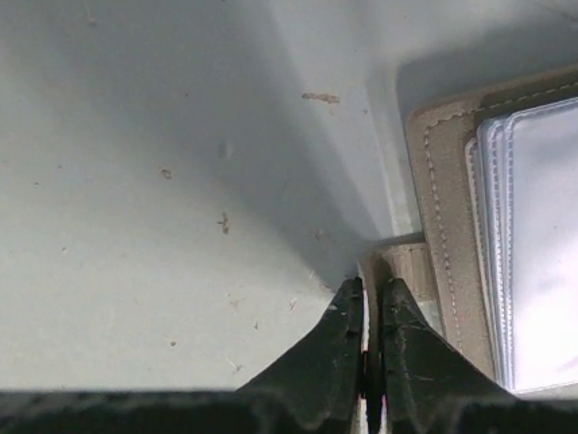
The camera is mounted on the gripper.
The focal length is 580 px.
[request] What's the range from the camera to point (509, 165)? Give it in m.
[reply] Somewhere near 0.117m.
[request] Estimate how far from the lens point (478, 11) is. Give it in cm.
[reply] That's 10.7cm.
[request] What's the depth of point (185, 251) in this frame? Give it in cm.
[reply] It's about 14.1cm away.
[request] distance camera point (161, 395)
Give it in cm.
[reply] 3.7cm.
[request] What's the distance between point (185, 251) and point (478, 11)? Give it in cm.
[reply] Approximately 8.4cm.
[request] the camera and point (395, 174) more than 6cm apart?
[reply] yep
